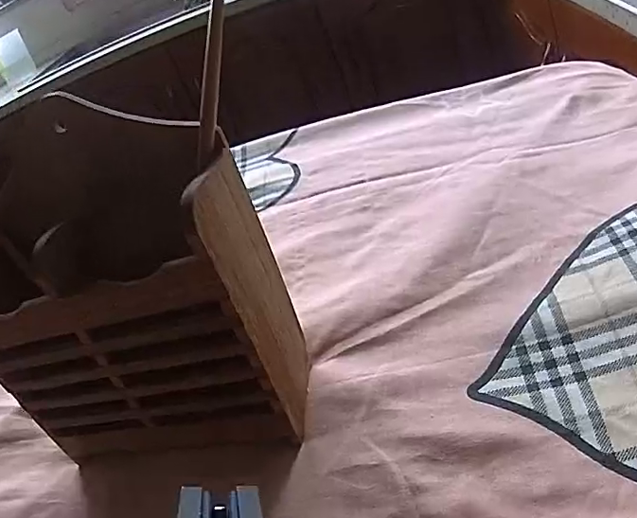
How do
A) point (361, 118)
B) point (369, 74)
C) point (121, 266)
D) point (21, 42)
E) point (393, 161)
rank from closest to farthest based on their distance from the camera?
point (121, 266) → point (393, 161) → point (361, 118) → point (369, 74) → point (21, 42)

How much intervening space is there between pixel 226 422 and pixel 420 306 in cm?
12.9

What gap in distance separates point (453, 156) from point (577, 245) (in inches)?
6.03

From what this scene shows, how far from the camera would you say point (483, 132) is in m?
0.476

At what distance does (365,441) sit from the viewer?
0.878 feet

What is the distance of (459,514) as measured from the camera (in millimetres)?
222

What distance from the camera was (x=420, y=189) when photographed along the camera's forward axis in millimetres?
431

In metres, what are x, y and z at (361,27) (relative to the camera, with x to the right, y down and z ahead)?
(0.111, -0.522, 1.247)

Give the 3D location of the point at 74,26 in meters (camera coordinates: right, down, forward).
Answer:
(-0.764, -0.801, 1.712)

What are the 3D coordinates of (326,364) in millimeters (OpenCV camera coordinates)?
(5, 58, 319)

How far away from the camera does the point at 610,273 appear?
30.0 centimetres

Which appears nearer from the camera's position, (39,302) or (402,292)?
(39,302)

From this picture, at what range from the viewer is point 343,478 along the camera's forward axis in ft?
0.833

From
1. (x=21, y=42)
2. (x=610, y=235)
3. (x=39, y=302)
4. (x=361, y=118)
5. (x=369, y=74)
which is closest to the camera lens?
(x=39, y=302)

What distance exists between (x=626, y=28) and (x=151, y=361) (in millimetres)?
586

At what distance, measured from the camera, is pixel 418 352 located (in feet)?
0.995

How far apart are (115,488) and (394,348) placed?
0.170 meters

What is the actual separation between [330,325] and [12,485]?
0.218 m

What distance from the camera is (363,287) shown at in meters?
0.354

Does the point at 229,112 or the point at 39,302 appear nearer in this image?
the point at 39,302

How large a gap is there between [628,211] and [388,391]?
0.198 meters

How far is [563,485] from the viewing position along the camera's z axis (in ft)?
0.711

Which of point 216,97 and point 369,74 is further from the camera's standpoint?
point 369,74
